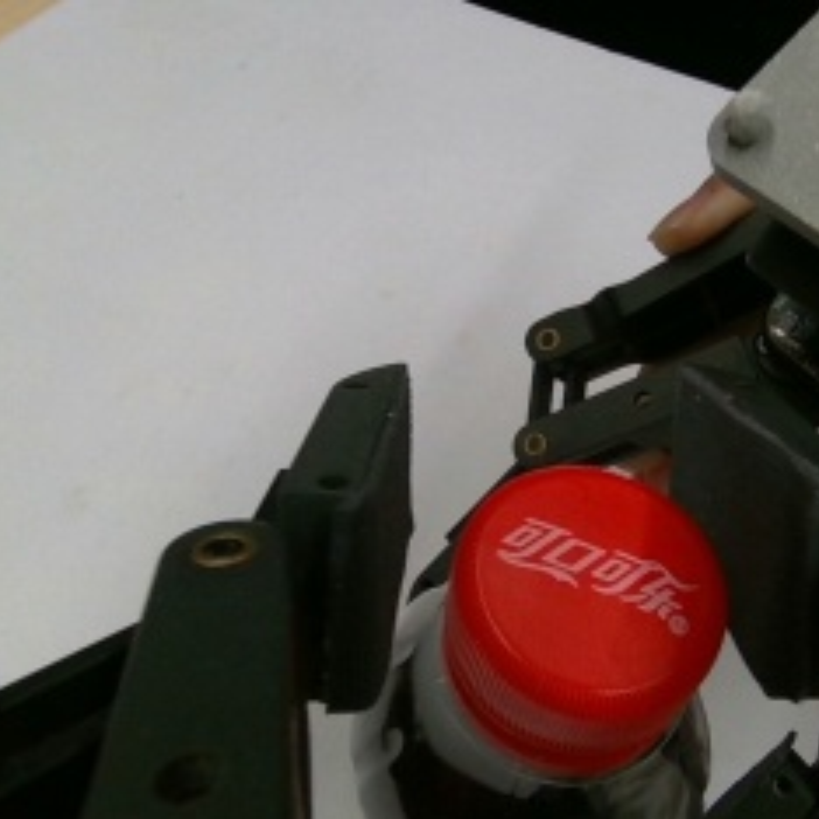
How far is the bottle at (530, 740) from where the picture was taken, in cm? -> ~8.7 cm
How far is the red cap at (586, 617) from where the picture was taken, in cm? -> ~8.5 cm
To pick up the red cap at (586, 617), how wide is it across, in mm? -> ~30 mm
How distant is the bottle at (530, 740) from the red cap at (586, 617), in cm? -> ~1.6 cm
